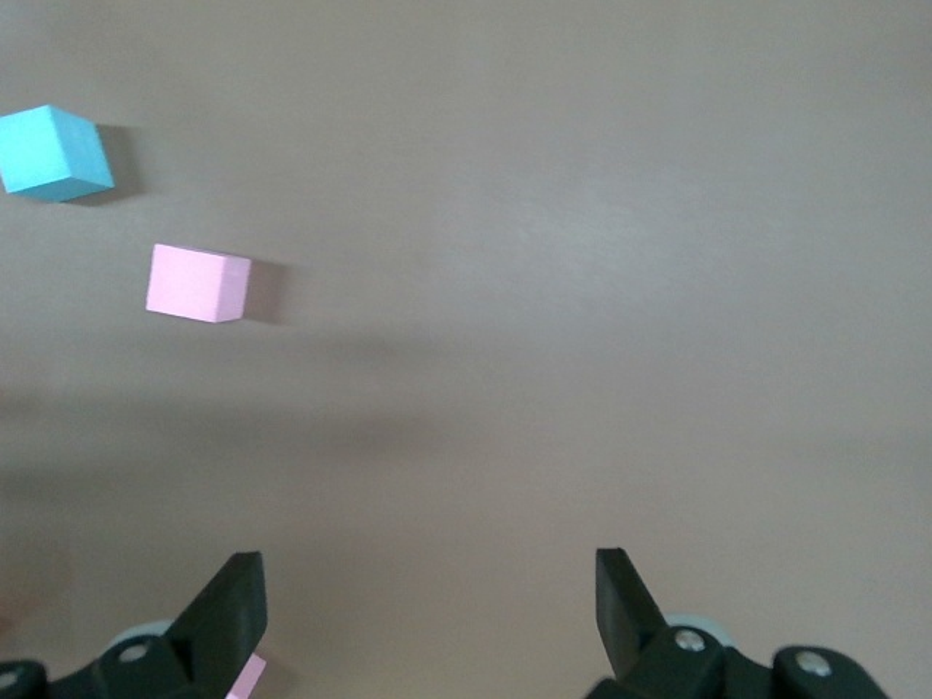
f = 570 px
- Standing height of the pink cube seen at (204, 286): 6.0 cm.
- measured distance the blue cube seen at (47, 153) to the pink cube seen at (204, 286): 17.0 cm.
